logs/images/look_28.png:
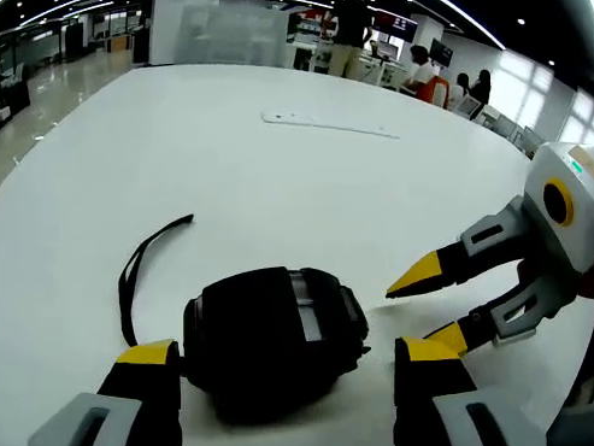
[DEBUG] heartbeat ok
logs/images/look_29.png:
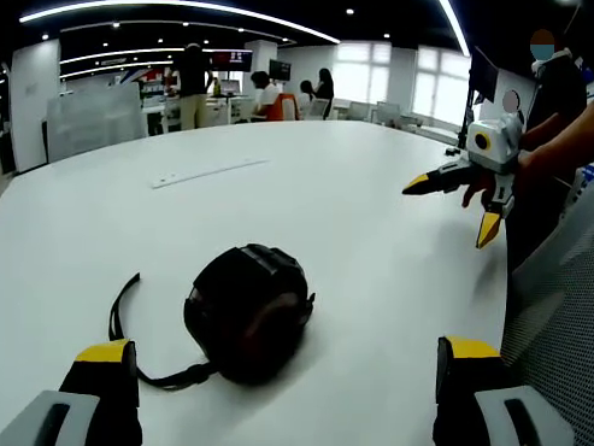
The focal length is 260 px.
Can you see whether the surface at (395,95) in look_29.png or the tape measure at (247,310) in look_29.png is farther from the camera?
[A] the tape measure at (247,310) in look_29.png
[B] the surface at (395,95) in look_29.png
B
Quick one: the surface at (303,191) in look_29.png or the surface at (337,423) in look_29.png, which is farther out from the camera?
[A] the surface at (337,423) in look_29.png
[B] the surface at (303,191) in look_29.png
B
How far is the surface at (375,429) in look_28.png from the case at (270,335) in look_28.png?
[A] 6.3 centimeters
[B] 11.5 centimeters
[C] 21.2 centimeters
B
